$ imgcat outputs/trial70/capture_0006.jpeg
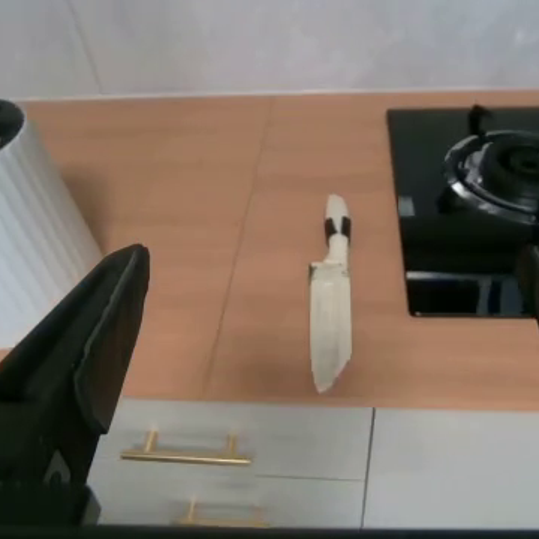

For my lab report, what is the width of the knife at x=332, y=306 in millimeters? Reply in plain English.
About 40 millimeters, judging by the image.

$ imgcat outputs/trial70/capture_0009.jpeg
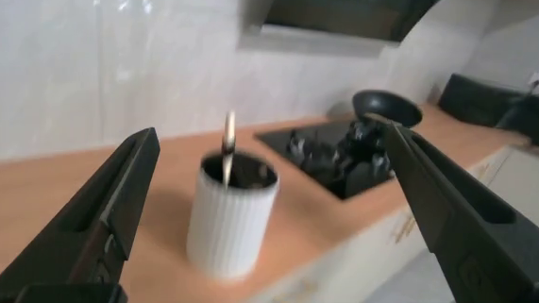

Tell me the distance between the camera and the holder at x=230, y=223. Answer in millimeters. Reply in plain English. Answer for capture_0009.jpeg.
About 496 millimeters.

